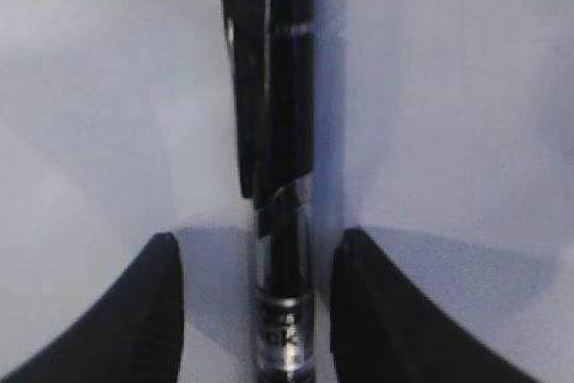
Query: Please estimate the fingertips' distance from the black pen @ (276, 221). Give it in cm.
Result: 1.2 cm from the fingertips.
